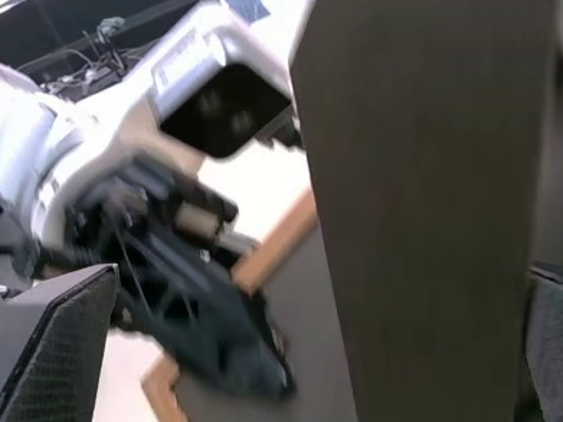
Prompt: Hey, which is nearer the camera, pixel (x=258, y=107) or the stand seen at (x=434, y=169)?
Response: The stand seen at (x=434, y=169)

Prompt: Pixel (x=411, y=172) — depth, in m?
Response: ~0.097 m

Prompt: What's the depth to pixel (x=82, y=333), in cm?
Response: ~8.3 cm

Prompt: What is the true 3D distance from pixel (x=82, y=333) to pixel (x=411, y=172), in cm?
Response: ~5.9 cm

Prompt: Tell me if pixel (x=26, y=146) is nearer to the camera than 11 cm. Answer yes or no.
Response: No

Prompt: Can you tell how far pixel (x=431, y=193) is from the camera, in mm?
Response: ~98 mm

